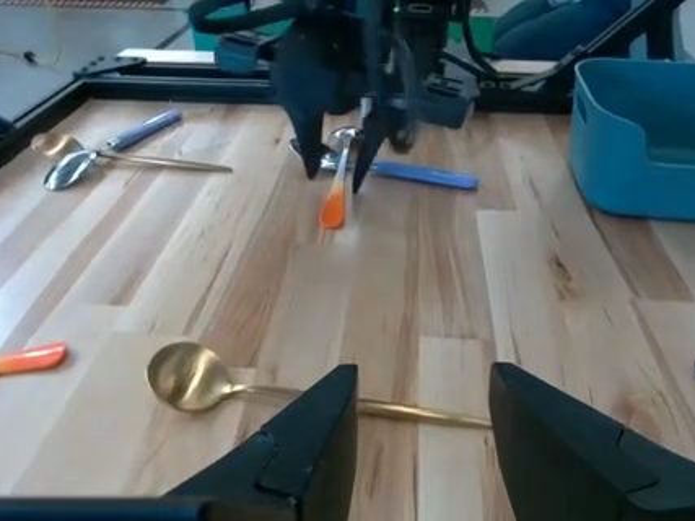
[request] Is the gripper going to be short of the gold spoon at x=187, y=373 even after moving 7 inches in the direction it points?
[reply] No
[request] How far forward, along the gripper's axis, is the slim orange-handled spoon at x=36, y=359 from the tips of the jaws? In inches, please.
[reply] 6.3 inches
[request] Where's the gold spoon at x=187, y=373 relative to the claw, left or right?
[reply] Left
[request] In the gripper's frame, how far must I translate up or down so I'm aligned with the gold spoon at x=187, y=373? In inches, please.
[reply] 2.8 inches down
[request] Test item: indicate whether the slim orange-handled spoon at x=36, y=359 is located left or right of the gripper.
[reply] Left
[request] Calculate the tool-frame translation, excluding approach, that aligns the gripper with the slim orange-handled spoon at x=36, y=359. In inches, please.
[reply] 7.8 inches to the left, 2.9 inches down
